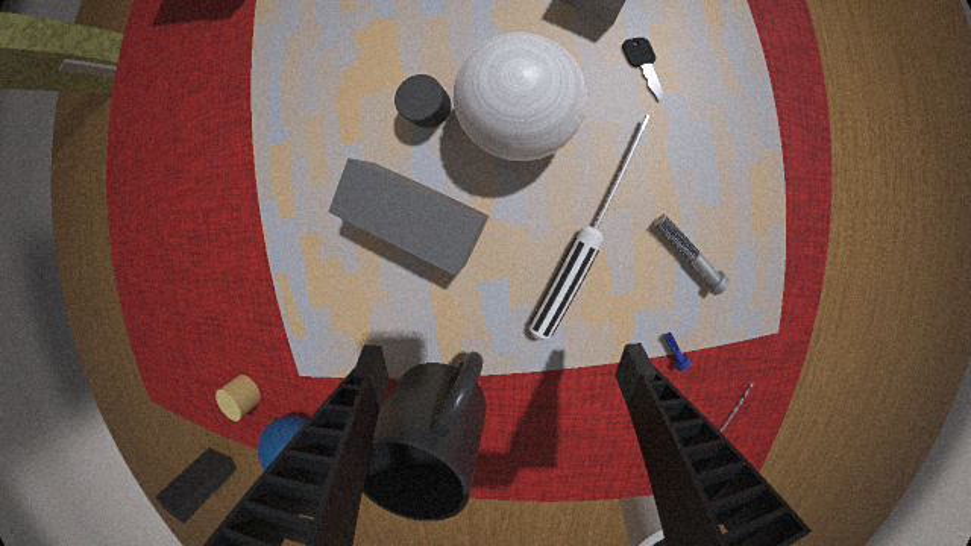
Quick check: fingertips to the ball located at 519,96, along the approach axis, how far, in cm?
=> 4.0
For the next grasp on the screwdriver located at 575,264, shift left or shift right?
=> right
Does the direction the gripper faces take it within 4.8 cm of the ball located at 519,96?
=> no
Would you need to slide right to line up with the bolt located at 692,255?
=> yes
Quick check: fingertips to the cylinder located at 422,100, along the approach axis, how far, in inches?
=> 3.5
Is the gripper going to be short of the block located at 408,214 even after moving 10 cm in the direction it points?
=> no
